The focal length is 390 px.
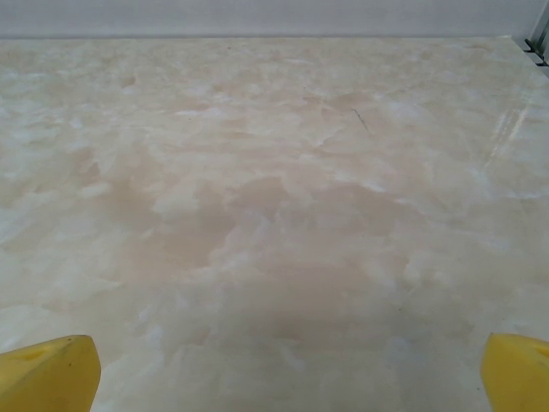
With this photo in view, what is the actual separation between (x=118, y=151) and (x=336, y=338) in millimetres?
195

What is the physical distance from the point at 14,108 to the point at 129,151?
0.117 m

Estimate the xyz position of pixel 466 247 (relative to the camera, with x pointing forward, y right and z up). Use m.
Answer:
(0.214, 0.108, -0.023)

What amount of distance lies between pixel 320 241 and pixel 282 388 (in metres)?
0.082

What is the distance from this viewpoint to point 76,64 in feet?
1.176

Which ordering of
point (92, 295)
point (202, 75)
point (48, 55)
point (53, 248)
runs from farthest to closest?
point (48, 55) → point (202, 75) → point (53, 248) → point (92, 295)

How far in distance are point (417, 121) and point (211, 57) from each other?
19.7 centimetres

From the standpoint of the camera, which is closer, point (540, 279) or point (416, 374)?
point (416, 374)

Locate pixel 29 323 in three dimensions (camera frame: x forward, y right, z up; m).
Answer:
(0.189, -0.117, -0.056)

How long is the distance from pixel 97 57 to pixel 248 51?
0.140 m

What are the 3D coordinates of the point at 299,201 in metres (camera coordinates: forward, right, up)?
(0.240, 0.016, 0.003)

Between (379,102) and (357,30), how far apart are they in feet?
0.486

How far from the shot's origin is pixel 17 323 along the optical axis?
189mm

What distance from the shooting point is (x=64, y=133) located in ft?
0.952

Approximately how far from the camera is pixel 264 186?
24.9 centimetres

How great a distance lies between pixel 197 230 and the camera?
226 mm

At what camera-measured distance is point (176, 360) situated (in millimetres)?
175

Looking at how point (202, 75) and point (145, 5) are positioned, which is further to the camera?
point (145, 5)

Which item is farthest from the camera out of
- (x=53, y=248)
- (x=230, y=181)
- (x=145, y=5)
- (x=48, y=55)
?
(x=145, y=5)

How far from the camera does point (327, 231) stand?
0.224m

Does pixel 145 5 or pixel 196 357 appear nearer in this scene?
pixel 196 357

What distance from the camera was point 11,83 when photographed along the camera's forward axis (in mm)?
338

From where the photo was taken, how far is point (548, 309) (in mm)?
187
